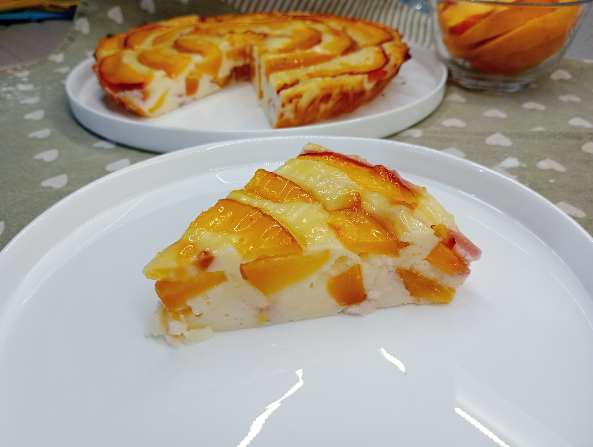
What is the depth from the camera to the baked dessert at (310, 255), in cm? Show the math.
Edge pixels: (142, 272), (455, 223)
True size across the view ≈ 11.0 cm
Apparent size = sqrt((455 - 142)^2 + (272 - 223)^2) = 317 px
Focal length ≈ 480 px
Distance from the camera = focal length * true size / apparent size = 480 * 11.0 / 317 = 16.7 cm
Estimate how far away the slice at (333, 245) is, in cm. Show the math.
Edge pixels: (143, 273), (456, 223)
True size across the view ≈ 11.0 cm
Apparent size = sqrt((456 - 143)^2 + (273 - 223)^2) = 317 px
Distance from the camera = focal length * true size / apparent size = 480 * 11.0 / 317 = 16.7 cm
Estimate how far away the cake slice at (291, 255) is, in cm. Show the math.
Edge pixels: (143, 272), (456, 224)
True size across the view ≈ 11.0 cm
Apparent size = sqrt((456 - 143)^2 + (272 - 224)^2) = 317 px
Distance from the camera = focal length * true size / apparent size = 480 * 11.0 / 317 = 16.7 cm
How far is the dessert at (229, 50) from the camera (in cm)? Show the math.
Edge pixels: (94, 56), (410, 56)
True size across the view ≈ 24.1 cm
Apparent size = 410 - 94 = 316 px
Distance from the camera = focal length * true size / apparent size = 480 * 24.1 / 316 = 36.6 cm
